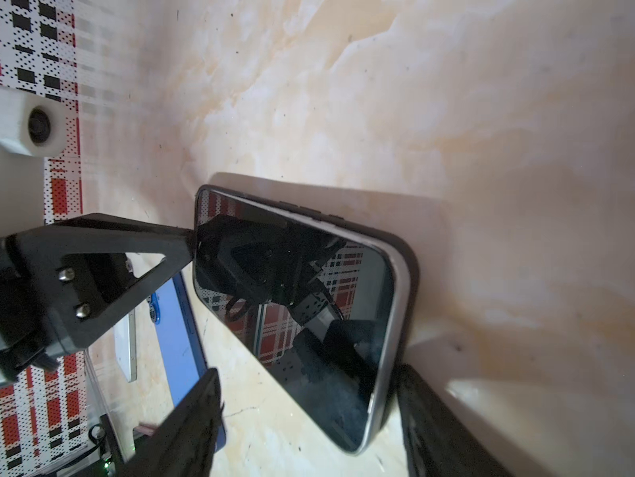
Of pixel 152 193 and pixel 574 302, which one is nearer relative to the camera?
pixel 574 302

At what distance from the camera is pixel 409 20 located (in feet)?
0.286

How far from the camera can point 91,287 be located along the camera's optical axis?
0.489 feet

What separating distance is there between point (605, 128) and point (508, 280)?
1.53 inches

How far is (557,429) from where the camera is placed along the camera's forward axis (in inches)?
2.89

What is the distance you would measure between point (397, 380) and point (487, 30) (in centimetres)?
10.5

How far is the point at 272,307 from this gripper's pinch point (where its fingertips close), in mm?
39

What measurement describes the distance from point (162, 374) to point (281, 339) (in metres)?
0.229

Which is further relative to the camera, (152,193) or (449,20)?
(152,193)

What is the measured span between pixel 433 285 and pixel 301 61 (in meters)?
0.103

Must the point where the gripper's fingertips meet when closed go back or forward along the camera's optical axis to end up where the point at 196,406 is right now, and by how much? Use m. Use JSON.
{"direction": "back", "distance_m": 0.019}

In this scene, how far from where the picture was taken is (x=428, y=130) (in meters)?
0.087

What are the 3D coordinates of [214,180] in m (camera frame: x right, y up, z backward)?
(-0.068, 0.036, -0.173)

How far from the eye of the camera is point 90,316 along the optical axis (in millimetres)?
147

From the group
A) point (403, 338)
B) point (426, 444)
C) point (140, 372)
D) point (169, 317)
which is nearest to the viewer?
point (426, 444)

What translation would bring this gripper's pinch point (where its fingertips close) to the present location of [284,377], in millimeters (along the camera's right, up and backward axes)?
(-10, -11, -29)

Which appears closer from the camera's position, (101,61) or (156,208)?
(156,208)

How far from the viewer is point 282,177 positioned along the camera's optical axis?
131 mm

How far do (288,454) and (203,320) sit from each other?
0.341ft

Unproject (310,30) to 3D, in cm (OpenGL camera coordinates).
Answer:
(-0.3, 8.4, -11.3)

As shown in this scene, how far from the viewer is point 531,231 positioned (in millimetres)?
73

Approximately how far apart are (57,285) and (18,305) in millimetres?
17

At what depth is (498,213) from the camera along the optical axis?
77mm

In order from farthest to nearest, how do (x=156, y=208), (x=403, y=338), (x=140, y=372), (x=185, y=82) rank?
(x=140, y=372) → (x=156, y=208) → (x=185, y=82) → (x=403, y=338)

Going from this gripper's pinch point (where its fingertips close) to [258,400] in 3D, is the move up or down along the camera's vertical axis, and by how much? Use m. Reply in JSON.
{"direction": "down", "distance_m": 0.043}

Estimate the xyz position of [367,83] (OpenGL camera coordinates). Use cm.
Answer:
(1.8, 5.4, -9.8)

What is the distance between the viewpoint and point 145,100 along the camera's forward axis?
245mm
